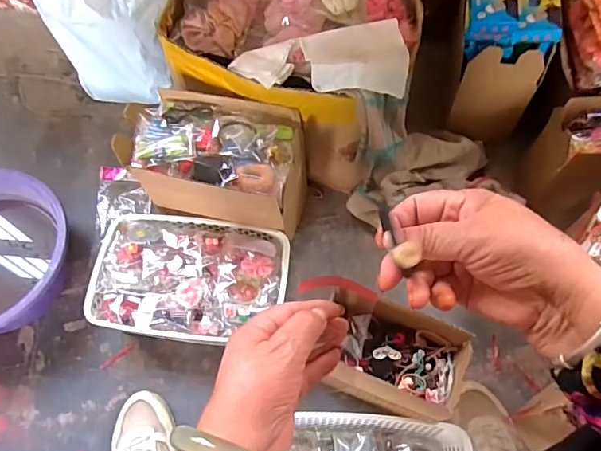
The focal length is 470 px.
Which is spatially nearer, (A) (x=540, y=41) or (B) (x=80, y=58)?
(A) (x=540, y=41)

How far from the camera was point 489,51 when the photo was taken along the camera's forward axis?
79.5 cm

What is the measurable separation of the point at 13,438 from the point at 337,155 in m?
0.687

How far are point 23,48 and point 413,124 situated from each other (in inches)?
35.42

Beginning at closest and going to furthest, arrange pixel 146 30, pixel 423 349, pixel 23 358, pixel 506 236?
pixel 506 236, pixel 423 349, pixel 23 358, pixel 146 30

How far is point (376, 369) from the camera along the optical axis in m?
0.666

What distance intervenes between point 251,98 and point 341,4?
220 mm

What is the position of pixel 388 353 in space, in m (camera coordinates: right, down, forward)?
(0.127, 0.185, 0.662)

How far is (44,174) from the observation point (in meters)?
0.937

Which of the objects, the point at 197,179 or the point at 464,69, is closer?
the point at 197,179

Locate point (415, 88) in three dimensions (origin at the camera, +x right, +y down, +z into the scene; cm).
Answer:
(26.0, -30.3, 109.1)

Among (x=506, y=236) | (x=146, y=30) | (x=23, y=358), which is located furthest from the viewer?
(x=146, y=30)

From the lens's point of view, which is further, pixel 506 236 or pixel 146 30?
pixel 146 30

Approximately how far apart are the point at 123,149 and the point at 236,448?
561 millimetres

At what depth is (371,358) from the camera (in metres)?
0.669

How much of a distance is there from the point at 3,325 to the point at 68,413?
0.563 feet

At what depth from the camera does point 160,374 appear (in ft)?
2.503

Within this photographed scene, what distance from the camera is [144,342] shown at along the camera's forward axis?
781 mm

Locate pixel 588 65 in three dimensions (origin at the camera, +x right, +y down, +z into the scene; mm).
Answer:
(457, -249, 769)

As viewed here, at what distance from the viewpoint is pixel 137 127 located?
727mm

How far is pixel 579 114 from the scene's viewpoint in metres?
0.786

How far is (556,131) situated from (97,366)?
839mm

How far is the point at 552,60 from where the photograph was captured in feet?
2.588
